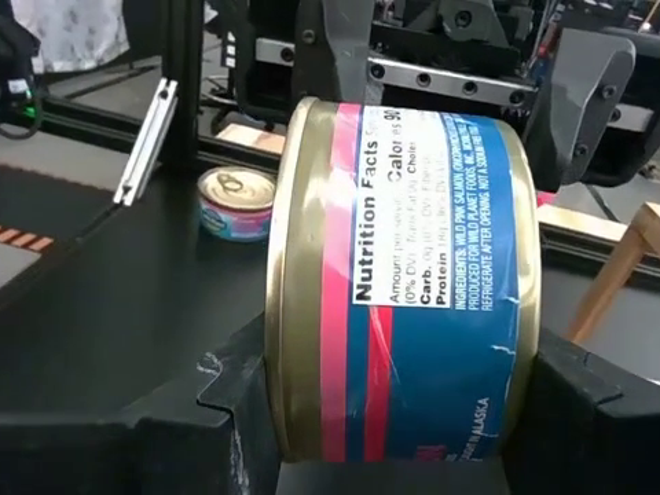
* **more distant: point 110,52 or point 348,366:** point 110,52
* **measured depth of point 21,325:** 13.0 inches
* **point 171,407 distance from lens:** 2.4 inches
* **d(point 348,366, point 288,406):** 0.5 inches
